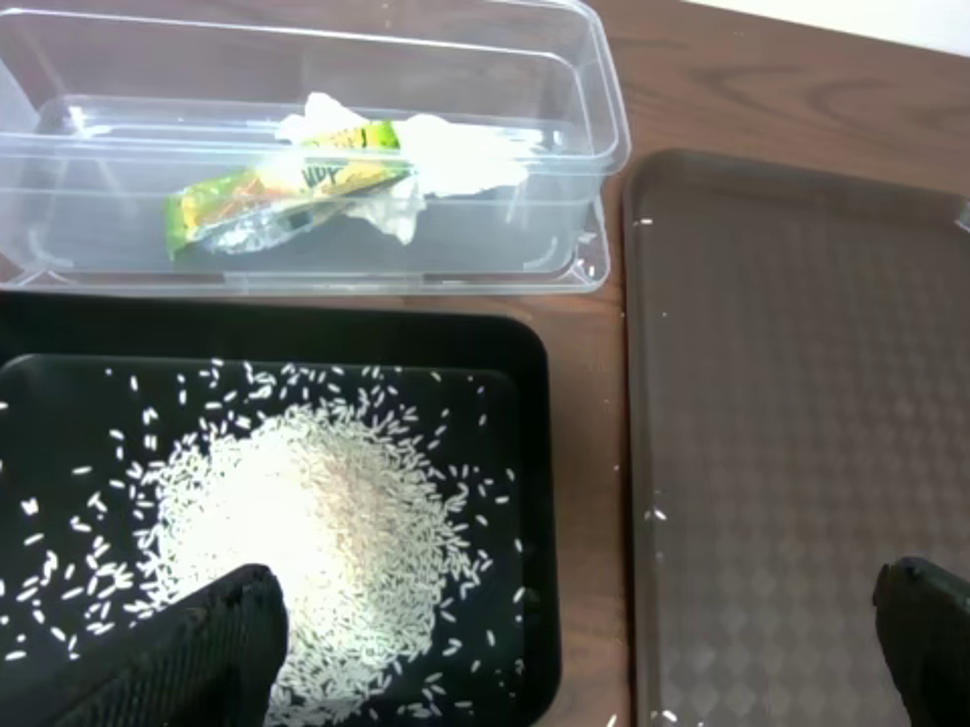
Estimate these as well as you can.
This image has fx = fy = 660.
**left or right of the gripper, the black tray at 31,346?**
left

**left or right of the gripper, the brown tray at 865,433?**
right

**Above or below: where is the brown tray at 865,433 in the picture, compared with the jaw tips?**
above

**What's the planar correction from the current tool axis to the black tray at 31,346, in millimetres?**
263 millimetres left / 58 millimetres down

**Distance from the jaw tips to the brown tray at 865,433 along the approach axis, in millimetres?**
258 millimetres

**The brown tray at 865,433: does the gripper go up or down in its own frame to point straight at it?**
down

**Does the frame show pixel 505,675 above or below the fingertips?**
below

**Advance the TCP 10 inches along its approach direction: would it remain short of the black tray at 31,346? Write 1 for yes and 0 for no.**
0

